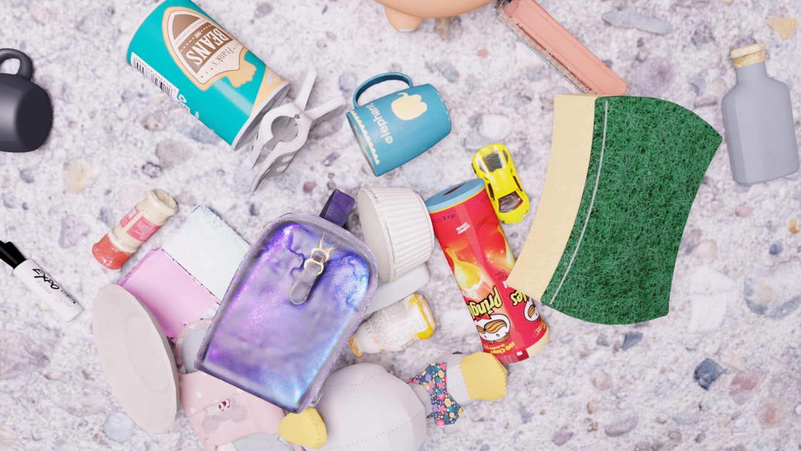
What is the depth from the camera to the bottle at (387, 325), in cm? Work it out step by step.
Edges: (352, 350), (431, 310)
Physical size parallel to the image plane ~ 11.1 cm
Size in pixels = sqrt((431 - 352)**2 + (350 - 310)**2) = 89 px
Focal length ~ 570 px
Depth = focal length * physical size / size in pixels = 570 * 11.1 / 89 = 71.1 cm
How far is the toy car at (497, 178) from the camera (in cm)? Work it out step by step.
Edges: (484, 146), (521, 220)
Physical size parallel to the image plane ~ 10.3 cm
Size in pixels = sqrt((521 - 484)**2 + (220 - 146)**2) = 83 px
Depth = focal length * physical size / size in pixels = 570 * 10.3 / 83 = 70.7 cm
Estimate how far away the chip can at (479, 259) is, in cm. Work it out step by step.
Edges: (450, 187), (526, 358)
Physical size parallel to the image plane ~ 22.9 cm
Size in pixels = sqrt((526 - 450)**2 + (358 - 187)**2) = 187 px
Depth = focal length * physical size / size in pixels = 570 * 22.9 / 187 = 69.8 cm
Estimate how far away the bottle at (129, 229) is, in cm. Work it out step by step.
Edges: (100, 263), (169, 195)
Physical size parallel to the image plane ~ 11.8 cm
Size in pixels = sqrt((169 - 100)**2 + (263 - 195)**2) = 97 px
Depth = focal length * physical size / size in pixels = 570 * 11.8 / 97 = 69.3 cm
